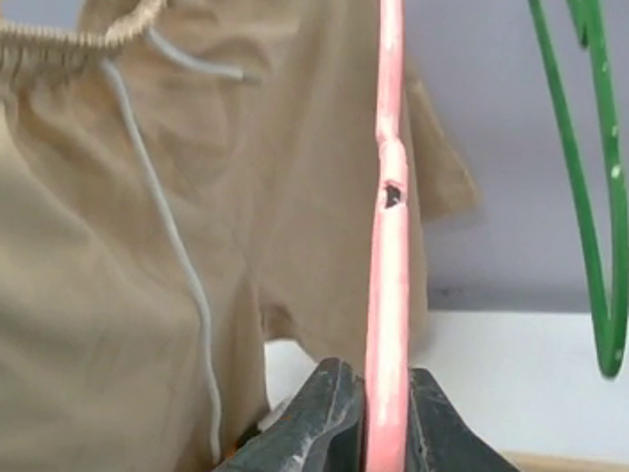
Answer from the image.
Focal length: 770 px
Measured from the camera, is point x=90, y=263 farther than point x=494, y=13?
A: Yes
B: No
B: No
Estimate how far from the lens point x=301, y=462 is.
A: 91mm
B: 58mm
A: 91mm
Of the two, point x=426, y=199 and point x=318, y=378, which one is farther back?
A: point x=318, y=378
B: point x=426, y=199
B: point x=426, y=199
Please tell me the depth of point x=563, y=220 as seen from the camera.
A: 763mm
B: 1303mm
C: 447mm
A: 763mm
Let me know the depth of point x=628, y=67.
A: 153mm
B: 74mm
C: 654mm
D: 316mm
C: 654mm
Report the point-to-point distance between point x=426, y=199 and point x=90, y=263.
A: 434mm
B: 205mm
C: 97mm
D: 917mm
A: 434mm
